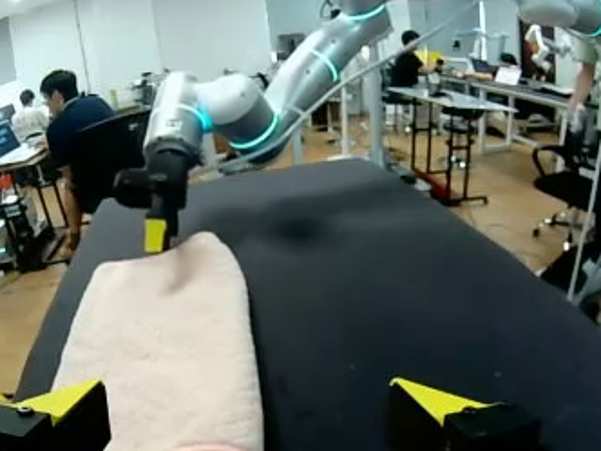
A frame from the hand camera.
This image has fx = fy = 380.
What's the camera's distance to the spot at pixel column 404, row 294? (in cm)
46.4 centimetres
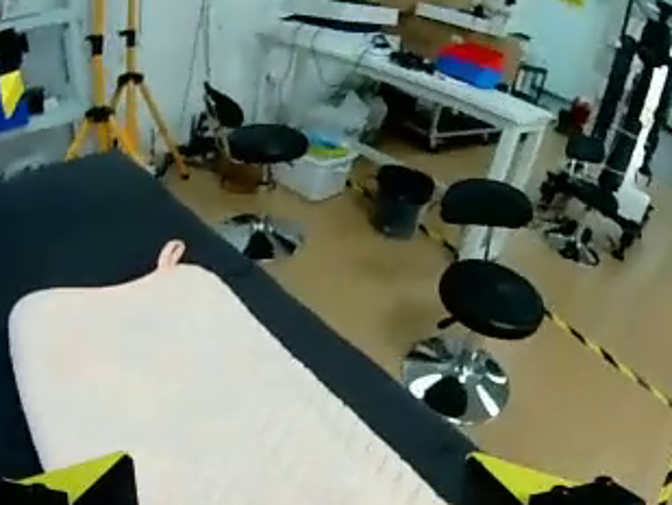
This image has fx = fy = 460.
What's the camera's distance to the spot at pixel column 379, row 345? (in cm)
150.6 centimetres
